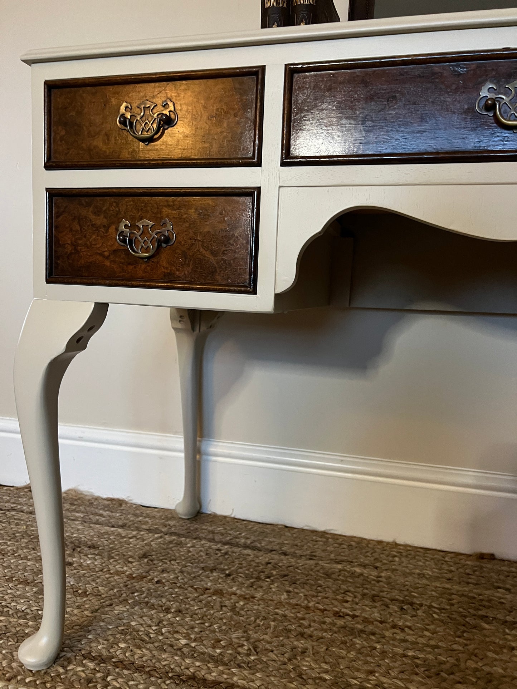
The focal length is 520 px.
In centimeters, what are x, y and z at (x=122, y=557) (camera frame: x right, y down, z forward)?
(-26, 40, 98)

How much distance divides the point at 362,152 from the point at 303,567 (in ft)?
2.45

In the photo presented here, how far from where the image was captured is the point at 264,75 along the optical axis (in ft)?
2.03

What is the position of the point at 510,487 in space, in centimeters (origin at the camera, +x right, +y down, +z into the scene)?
(50, 29, 104)

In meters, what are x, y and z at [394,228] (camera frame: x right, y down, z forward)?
(0.27, -0.23, 1.04)

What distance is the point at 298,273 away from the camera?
2.35 feet

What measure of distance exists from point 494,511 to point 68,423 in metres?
0.99

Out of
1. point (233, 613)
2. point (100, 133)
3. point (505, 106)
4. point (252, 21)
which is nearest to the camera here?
point (505, 106)

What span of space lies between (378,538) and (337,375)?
1.17 ft

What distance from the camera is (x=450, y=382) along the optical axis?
1.07 m

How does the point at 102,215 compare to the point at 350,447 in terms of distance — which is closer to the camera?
the point at 102,215

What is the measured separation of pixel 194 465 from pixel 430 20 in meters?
0.92

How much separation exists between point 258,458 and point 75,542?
413 millimetres

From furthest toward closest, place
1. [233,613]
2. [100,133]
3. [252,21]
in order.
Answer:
[252,21] > [233,613] > [100,133]

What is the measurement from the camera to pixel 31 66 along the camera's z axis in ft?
2.30

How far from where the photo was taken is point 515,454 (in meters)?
1.05

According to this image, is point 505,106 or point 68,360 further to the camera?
point 68,360

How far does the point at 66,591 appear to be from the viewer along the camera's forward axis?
0.81 metres

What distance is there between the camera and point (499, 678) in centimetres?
71

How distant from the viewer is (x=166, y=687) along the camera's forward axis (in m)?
0.67

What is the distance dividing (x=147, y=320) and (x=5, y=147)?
21.2 inches

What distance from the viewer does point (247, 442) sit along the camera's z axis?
1195 millimetres
